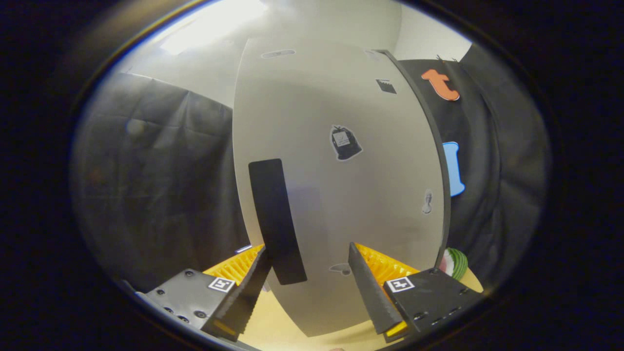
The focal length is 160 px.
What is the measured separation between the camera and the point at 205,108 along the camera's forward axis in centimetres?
63.6

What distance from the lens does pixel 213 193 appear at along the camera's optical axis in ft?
2.32

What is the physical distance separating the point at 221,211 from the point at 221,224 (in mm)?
81

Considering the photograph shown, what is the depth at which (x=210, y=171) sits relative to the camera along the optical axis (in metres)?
0.70

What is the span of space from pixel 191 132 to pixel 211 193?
0.37m

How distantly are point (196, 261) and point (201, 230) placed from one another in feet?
0.61

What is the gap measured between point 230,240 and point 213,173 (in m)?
0.42

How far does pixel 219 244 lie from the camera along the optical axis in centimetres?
65.8

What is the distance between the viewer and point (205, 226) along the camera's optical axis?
2.011 feet

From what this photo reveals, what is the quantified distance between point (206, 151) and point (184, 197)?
0.30 m

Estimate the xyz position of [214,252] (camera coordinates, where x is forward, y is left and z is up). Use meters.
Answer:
(0.612, 0.517, -0.413)

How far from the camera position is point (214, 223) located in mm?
673

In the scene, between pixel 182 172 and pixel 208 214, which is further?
pixel 208 214

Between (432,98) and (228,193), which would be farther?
(228,193)

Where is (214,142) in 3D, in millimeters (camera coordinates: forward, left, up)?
(731, 561, 252)

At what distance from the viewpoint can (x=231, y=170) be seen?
2.771 feet

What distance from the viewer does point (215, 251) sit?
62.3cm

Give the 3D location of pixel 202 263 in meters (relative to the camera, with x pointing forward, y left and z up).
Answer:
(0.522, 0.550, -0.449)

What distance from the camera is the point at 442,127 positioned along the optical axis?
545 mm

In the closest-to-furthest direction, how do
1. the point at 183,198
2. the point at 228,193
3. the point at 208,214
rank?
the point at 183,198 → the point at 208,214 → the point at 228,193

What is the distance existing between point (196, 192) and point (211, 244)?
30.6 centimetres

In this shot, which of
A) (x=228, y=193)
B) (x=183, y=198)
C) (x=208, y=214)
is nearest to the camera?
(x=183, y=198)
